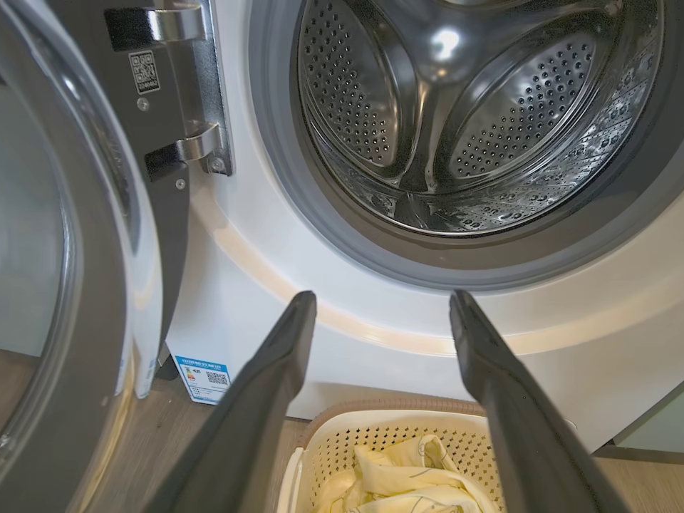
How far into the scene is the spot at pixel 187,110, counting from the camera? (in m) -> ~0.247 m
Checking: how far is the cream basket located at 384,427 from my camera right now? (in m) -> ~0.434 m
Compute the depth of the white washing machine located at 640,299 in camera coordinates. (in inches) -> ~11.3 in
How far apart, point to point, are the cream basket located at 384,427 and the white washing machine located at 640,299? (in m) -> ~0.316 m
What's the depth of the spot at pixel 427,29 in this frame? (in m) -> ~0.509 m
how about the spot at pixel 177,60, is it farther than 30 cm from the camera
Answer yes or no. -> No
